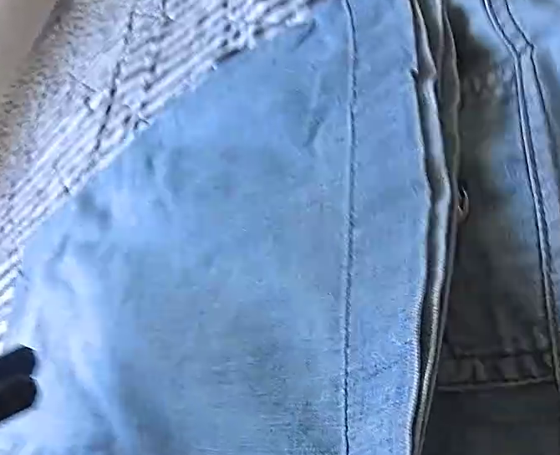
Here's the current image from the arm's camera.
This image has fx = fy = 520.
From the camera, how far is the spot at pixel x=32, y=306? 40.2 centimeters
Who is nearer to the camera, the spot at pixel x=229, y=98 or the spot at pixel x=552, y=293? The spot at pixel x=552, y=293
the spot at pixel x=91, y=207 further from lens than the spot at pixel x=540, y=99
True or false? True
